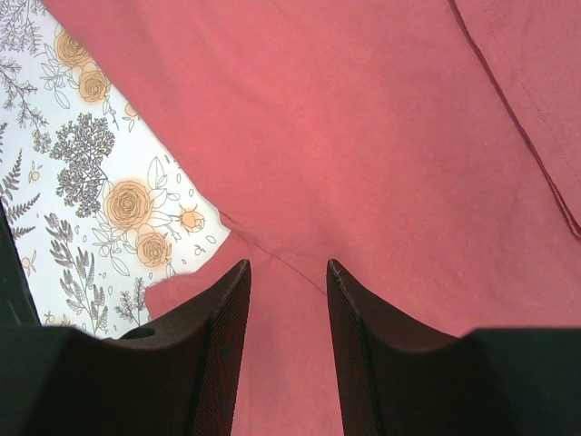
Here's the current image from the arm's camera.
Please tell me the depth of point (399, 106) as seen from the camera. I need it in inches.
Around 9.9 in

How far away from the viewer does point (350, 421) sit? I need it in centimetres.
Around 8.9 cm

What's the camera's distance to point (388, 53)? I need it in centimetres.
Around 25.2 cm

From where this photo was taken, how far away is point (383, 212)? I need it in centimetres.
Around 25.1 cm

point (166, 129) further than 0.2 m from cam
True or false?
True

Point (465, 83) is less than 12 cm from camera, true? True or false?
False

